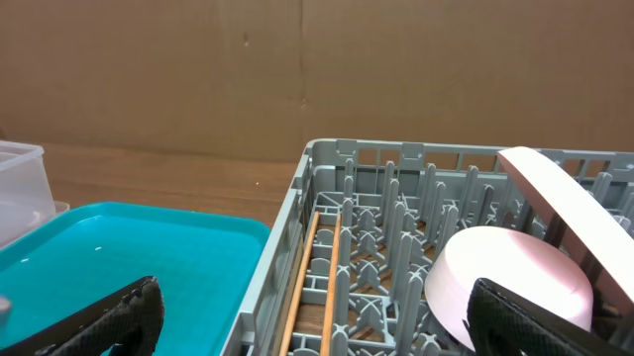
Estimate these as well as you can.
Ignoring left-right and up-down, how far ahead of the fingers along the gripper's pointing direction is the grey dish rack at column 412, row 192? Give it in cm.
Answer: 36.0
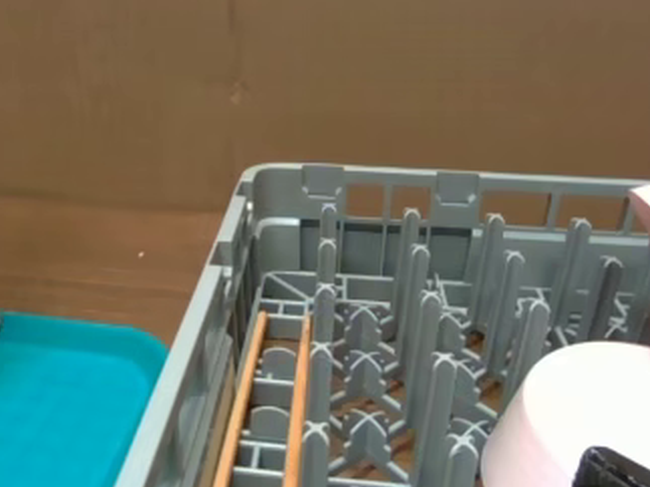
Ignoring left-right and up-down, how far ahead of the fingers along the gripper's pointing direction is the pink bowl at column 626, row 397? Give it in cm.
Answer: 13.3
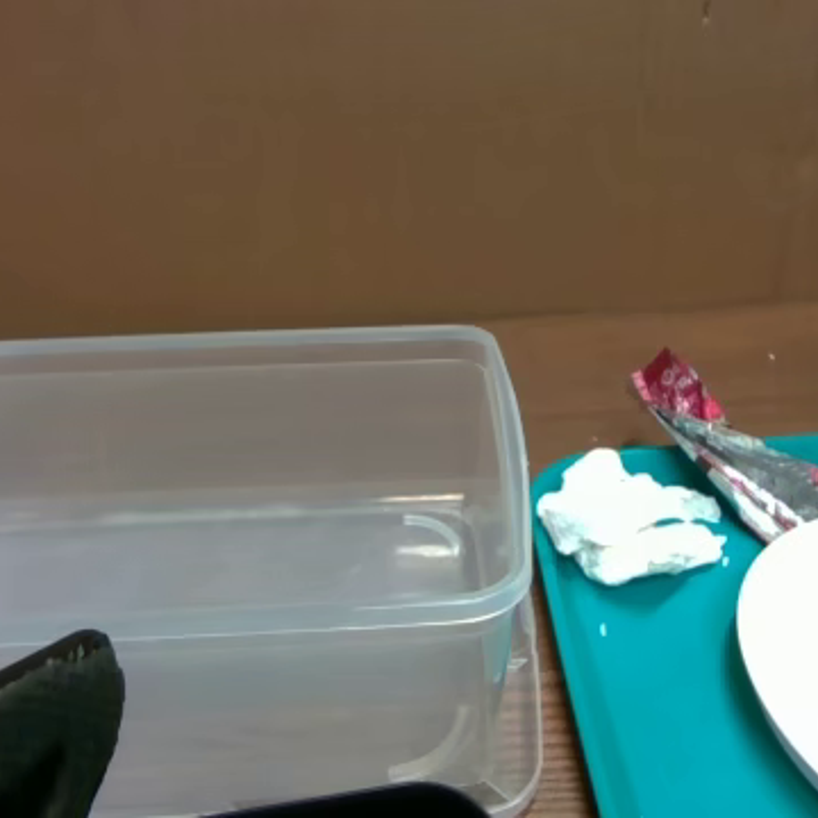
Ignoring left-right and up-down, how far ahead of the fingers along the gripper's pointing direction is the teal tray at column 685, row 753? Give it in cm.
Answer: 11.5
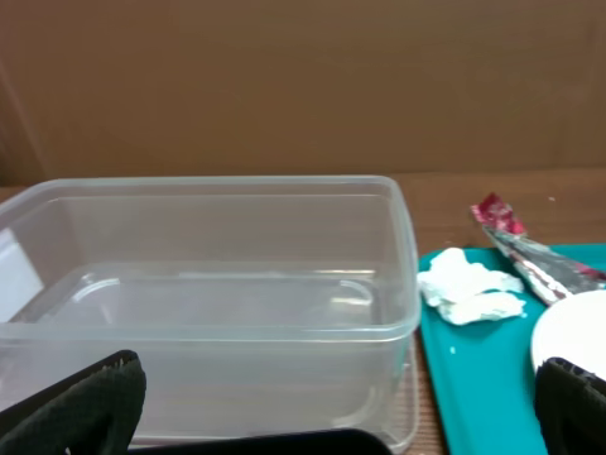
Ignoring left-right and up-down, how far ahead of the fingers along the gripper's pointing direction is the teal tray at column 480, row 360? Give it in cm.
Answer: 16.0
